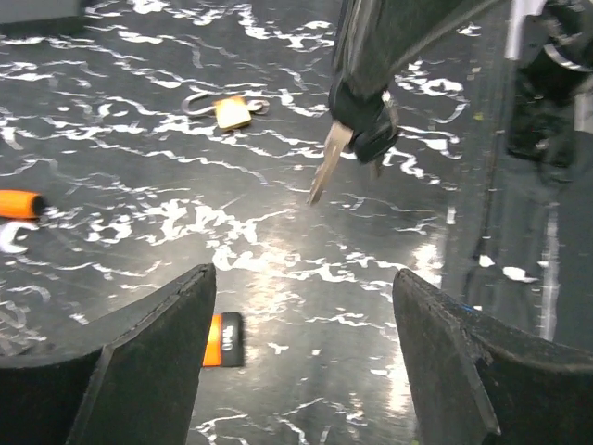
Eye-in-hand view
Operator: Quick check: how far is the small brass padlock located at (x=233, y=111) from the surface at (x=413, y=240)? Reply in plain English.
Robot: Straight line: 23.7 cm.
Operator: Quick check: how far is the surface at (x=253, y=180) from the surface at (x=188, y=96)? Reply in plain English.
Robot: Straight line: 13.3 cm.
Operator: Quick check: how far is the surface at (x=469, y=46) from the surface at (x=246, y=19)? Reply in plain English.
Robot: Straight line: 27.6 cm.
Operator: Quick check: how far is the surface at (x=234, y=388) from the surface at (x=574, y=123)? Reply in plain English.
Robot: Straight line: 44.7 cm.
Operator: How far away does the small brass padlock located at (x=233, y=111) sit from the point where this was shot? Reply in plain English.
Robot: 44.2 cm.
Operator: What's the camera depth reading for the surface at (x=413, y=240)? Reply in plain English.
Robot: Close to 39.2 cm.
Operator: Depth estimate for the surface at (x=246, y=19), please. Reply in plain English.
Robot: 50.3 cm.
